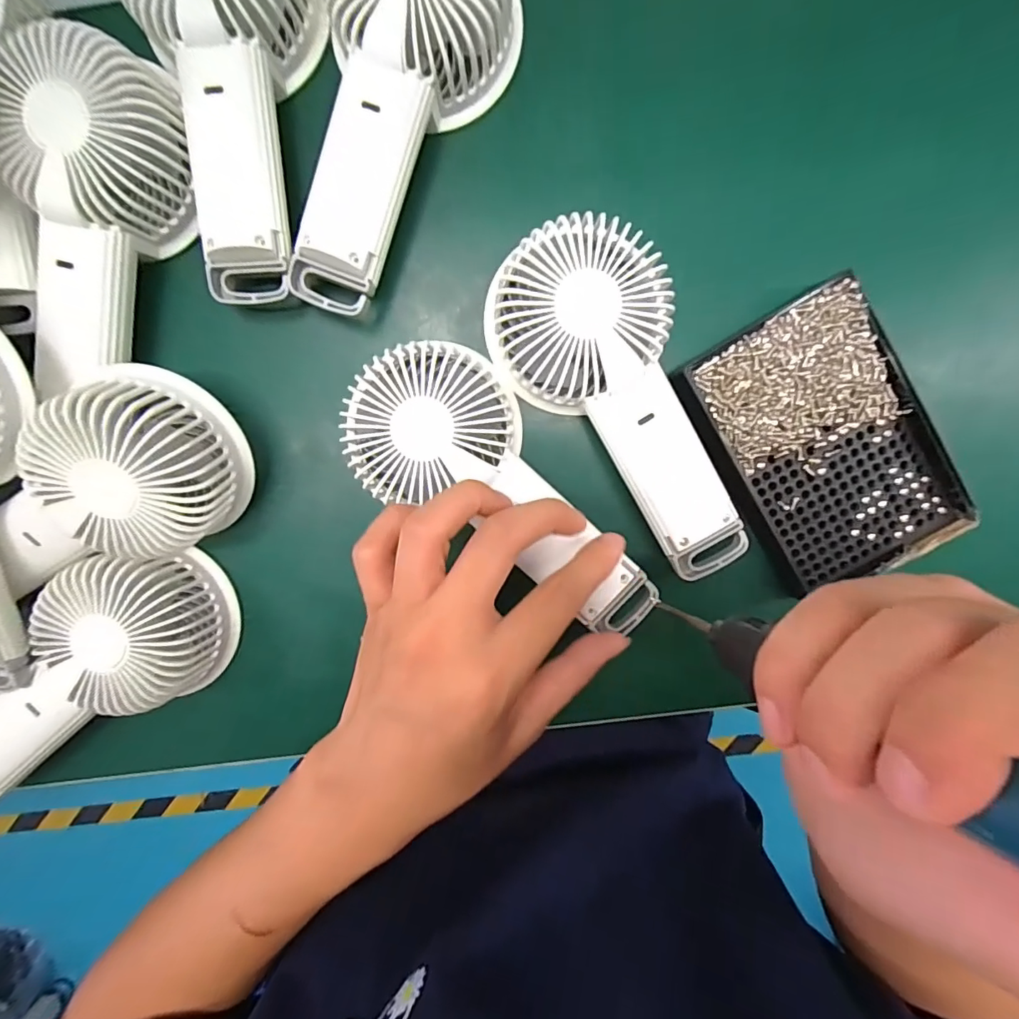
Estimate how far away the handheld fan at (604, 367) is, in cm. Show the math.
Edge pixels: (576, 212), (687, 582)
Physical size ~ 18.2 cm
Size in pixels = sqrt((687 - 576)**2 + (582 - 212)**2) = 386 px
Focal length ~ 500 px
Distance from the camera = focal length * physical size / size in pixels = 500 * 18.2 / 386 = 23.6 cm
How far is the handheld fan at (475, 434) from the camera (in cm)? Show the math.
Edge pixels: (410, 343), (626, 635)
Physical size ~ 18.2 cm
Size in pixels = sqrt((626 - 410)**2 + (635 - 343)**2) = 363 px
Distance from the camera = focal length * physical size / size in pixels = 500 * 18.2 / 363 = 25.1 cm
